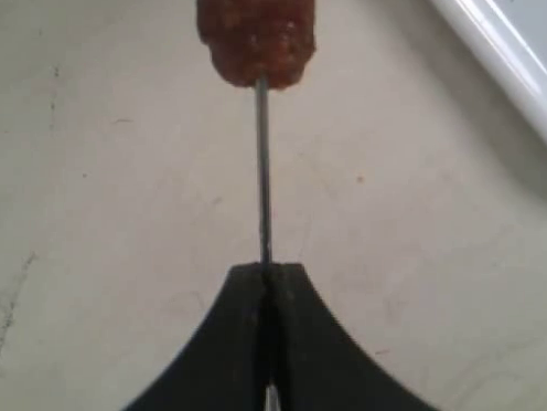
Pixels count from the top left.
Question: How much depth separates point (248, 24) from point (299, 208) (centimeters)? Answer in JSON.
Answer: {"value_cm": 10.7}

Question: How much depth separates point (281, 267) from point (501, 113) (centimeters)? Answer in JSON.
Answer: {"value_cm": 8.4}

Question: Need depth of point (502, 311) from the camera. Use centimeters. Answer in JSON.
Answer: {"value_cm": 20.8}

Question: Where along the depth axis is point (76, 372), counting from the camera (centimeters)? Answer in JSON.
Answer: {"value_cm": 21.4}

Question: Work out how far point (441, 239) is from the camera's viewpoint. Use centimeters. Answer in JSON.
Answer: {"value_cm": 20.5}

Question: How much distance lies between point (502, 311) and point (76, 372), point to point (centimeters)? Answer in JSON.
Answer: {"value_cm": 16.2}

